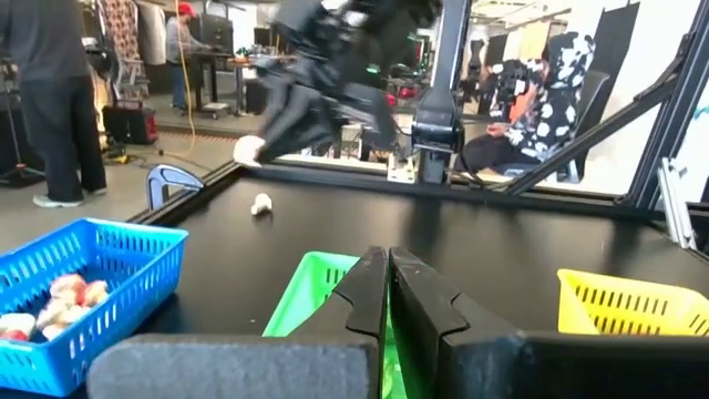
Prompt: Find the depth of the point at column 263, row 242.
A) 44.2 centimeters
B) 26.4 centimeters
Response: A)

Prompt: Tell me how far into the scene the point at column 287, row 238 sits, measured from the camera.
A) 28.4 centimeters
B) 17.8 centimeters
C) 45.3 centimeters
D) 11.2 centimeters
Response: C)

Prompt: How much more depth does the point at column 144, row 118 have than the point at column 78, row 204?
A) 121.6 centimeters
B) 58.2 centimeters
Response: A)

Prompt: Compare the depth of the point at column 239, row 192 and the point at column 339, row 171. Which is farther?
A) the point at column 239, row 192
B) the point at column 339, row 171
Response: B)

